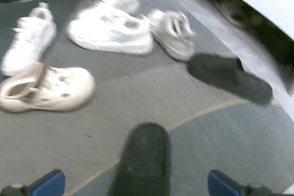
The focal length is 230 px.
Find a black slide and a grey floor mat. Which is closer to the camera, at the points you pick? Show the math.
Black slide: at (140, 176), depth ≈ 45.7 cm
Grey floor mat: at (233, 142), depth ≈ 53.7 cm
Depths: 45.7 < 53.7
Closer to the camera: black slide
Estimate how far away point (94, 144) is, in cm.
50.2
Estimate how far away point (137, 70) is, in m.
0.66
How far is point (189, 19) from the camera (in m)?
0.89
